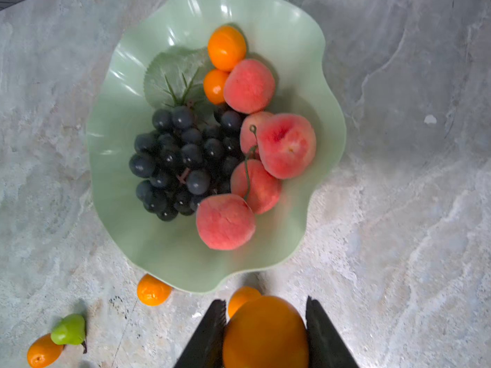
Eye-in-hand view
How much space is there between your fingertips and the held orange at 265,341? 18 millimetres
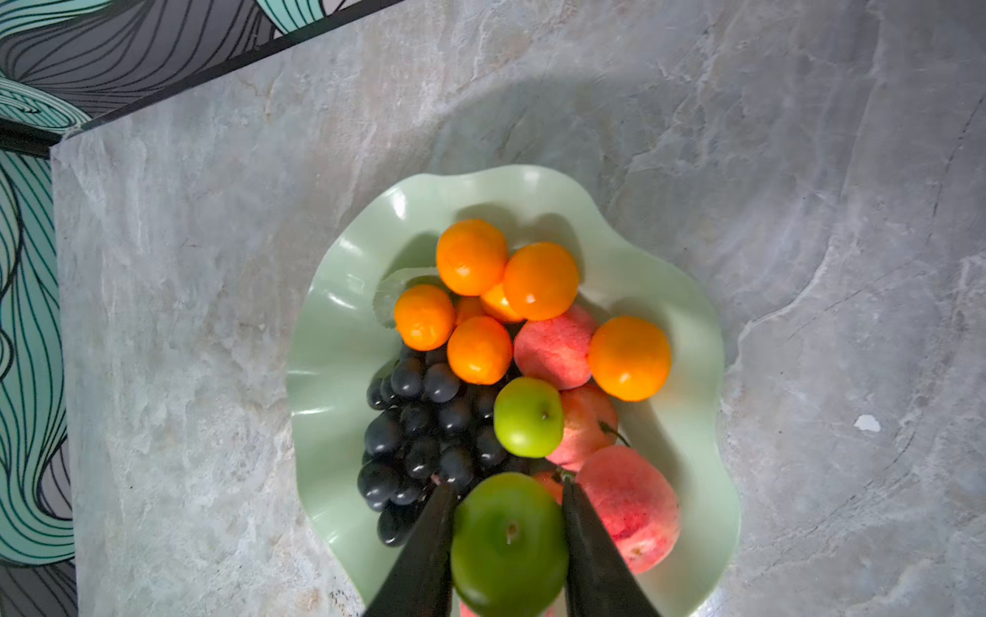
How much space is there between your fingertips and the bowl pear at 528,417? 50 millimetres
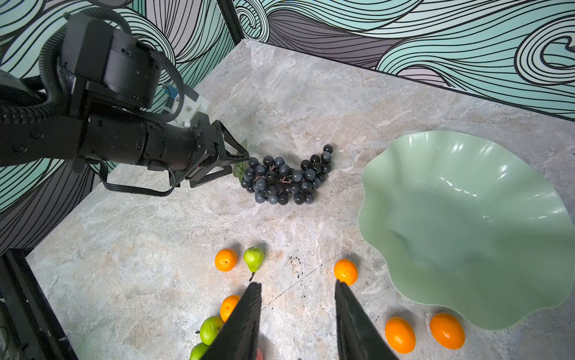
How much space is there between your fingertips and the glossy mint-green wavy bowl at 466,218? 323 millimetres
